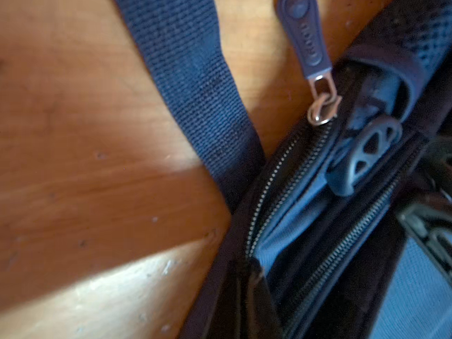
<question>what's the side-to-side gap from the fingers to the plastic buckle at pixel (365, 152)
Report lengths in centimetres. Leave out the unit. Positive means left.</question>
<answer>-4.8</answer>
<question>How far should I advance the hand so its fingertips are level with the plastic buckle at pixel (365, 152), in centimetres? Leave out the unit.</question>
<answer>1.7</answer>
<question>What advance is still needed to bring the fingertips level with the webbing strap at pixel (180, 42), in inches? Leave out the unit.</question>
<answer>0.5</answer>
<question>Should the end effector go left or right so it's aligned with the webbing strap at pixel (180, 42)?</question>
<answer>left</answer>
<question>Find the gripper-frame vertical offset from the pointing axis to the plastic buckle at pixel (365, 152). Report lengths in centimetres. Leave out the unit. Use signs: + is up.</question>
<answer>4.2</answer>
